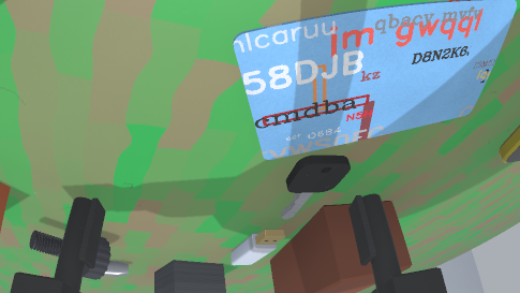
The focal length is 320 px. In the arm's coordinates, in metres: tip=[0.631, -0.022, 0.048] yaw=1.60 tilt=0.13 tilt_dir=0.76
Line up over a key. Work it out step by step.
Key: at (313, 178)
Where the gripper would land: (224, 178)
Gap right in the image ≈ 0.034 m
Gap up in the image ≈ 0.000 m
Image right, in the arm's axes = (cos(yaw), sin(yaw)) = (cos(1.60), sin(1.60)) = (-0.029, 1.000)
Image up, in the arm's axes = (-sin(yaw), cos(yaw)) = (-1.000, -0.029)
Move = gap right × image right + gap up × image up = 0.034 × (-0.029, 1.000) + 0.000 × (-1.000, -0.029) = (-0.001, 0.034) m
Goal = tip + move = (0.631, -0.022) + (-0.001, 0.034) = (0.630, 0.012) m
Distance to move = √((-0.001)² + 0.034²) = 0.034 m
Already lined up (within 0.02 m)? 0.034 ≥ 0.02, so no
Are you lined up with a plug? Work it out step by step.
Plug: at (256, 247)
Where the gripper would land: (224, 178)
Gap right in the image ≈ 0.016 m
Gap up in the image ≈ -0.063 m
Image right, in the arm's axes = (cos(yaw), sin(yaw)) = (cos(1.60), sin(1.60)) = (-0.029, 1.000)
Image up, in the arm's axes = (-sin(yaw), cos(yaw)) = (-1.000, -0.029)
Move = gap right × image right + gap up × image up = 0.016 × (-0.029, 1.000) + (-0.063) × (-1.000, -0.029) = (0.063, 0.018) m
Goal = tip + move = (0.631, -0.022) + (0.063, 0.018) = (0.694, -0.004) m
Distance to move = √(0.063² + 0.018²) = 0.066 m
Lined up (within 0.02 m)? 0.066 ≥ 0.02, so no
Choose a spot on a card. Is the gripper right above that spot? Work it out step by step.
Card: at (368, 71)
Where the gripper would land: (224, 178)
Gap right in the image ≈ 0.040 m
Gap up in the image ≈ 0.052 m
Image right, in the arm's axes = (cos(yaw), sin(yaw)) = (cos(1.60), sin(1.60)) = (-0.029, 1.000)
Image up, in the arm's axes = (-sin(yaw), cos(yaw)) = (-1.000, -0.029)
Move = gap right × image right + gap up × image up = 0.040 × (-0.029, 1.000) + 0.052 × (-1.000, -0.029) = (-0.053, 0.038) m
Goal = tip + move = (0.631, -0.022) + (-0.053, 0.038) = (0.578, 0.016) m
Distance to move = √((-0.053)² + 0.038²) = 0.065 m
Lined up (within 0.02 m)? 0.065 ≥ 0.02, so no
